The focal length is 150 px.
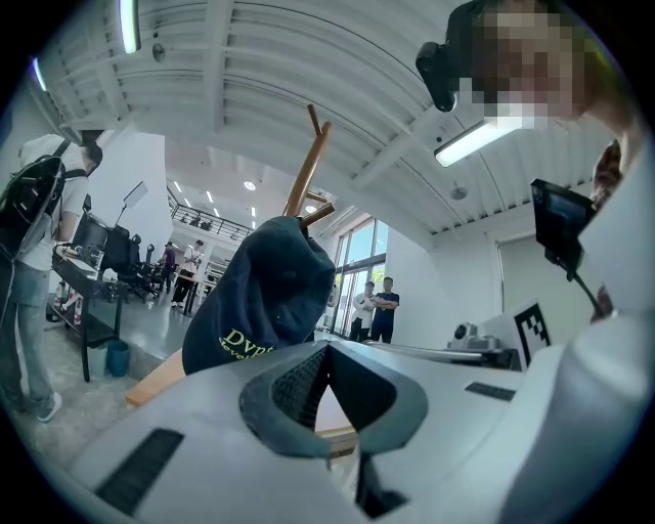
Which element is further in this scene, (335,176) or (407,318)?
(407,318)

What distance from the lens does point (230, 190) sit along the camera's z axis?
19.764 feet

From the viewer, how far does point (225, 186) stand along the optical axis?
588.8cm

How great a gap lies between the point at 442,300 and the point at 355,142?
9.131 feet

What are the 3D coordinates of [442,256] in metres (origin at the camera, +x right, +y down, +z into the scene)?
(2.114, -0.124, 2.455)

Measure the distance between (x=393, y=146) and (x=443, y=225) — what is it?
1.816 metres

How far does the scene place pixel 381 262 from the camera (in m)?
4.345

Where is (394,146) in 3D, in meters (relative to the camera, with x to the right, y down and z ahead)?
(0.670, -1.161, 1.257)

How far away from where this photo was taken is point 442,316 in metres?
2.262

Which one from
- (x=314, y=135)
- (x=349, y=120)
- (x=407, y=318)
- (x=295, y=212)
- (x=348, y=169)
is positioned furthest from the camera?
(x=407, y=318)

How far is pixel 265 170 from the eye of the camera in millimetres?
5720

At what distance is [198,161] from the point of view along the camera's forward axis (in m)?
5.137

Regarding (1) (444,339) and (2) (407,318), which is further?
(2) (407,318)

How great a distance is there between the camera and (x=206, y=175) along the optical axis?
543.3 centimetres

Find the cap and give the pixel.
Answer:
(268, 298)

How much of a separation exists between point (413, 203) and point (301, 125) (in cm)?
183.9

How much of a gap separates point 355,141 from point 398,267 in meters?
2.755

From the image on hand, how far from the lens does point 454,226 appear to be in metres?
2.277
